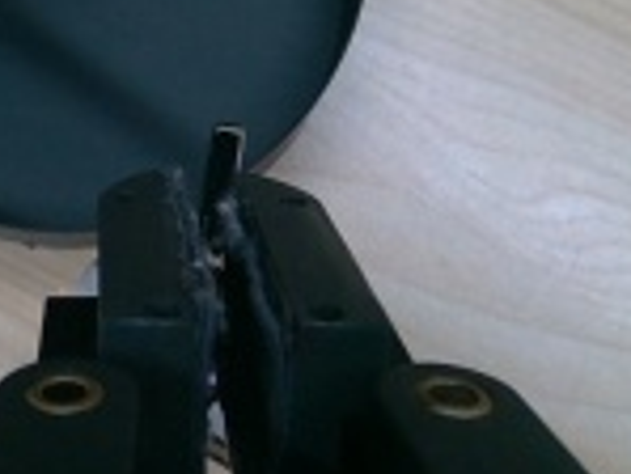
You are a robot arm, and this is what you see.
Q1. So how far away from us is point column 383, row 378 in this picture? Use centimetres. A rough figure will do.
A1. ~8 cm

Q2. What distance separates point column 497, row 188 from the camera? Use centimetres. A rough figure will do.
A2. ~26 cm

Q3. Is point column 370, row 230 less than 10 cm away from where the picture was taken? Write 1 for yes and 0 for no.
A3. 0

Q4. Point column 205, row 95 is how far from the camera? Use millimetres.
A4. ~249 mm

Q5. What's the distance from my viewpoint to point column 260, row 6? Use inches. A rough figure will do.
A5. ~10 in

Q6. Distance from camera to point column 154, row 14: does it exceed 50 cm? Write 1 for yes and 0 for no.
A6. 0

